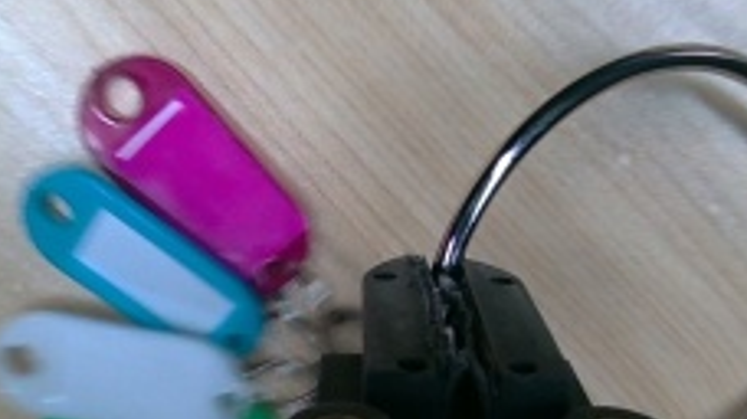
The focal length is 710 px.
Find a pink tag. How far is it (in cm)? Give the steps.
Position in the image: (165, 145)
Edge pixels: (96, 73), (295, 272)
Size in pixels = sqrt((295 - 96)^2 + (272 - 73)^2) = 281 px
Physical size ≈ 4.8 cm
Depth = focal length * physical size / size in pixels = 710 * 4.8 / 281 = 12.1 cm
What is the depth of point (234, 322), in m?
0.128
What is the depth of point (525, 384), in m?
0.079
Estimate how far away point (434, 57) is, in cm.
12.2
